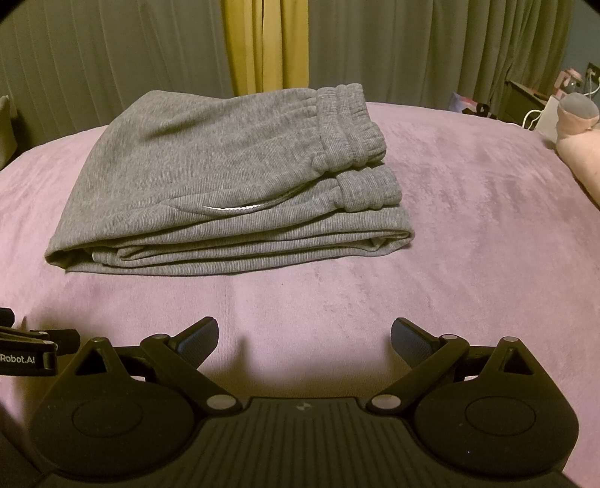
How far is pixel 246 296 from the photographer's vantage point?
0.516 ft

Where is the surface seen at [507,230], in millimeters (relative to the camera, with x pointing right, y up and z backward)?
(180, 26, -205)

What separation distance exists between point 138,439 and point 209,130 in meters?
0.217

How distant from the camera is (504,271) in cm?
17.7

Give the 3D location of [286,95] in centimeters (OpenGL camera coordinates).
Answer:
(-1.7, 13.4, -20.2)

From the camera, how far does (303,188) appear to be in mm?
161

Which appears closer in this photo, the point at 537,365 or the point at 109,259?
the point at 537,365

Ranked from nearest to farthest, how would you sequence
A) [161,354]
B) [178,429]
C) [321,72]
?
[178,429]
[161,354]
[321,72]

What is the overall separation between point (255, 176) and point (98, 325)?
133 millimetres

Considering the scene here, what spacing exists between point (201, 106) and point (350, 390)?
23.3cm

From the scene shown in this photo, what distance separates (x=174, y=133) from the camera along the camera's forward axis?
190 mm

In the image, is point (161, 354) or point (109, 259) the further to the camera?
point (109, 259)

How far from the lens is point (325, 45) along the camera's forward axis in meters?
0.735

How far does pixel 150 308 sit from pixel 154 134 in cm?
13.7

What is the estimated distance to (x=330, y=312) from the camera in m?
0.155

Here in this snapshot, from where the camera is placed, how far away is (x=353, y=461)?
0.133 ft

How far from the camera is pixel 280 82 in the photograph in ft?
2.613
